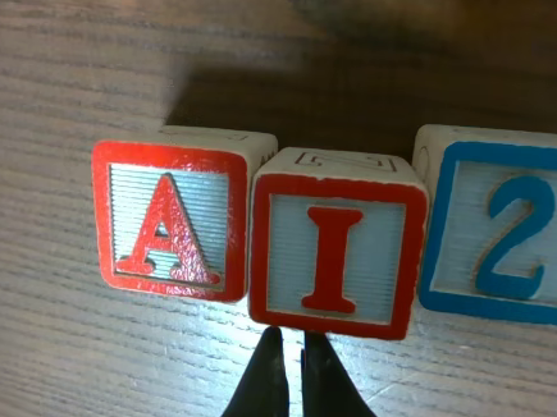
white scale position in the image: Not in the image.
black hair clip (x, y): Can't see any black hair clip.
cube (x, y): (169, 219)
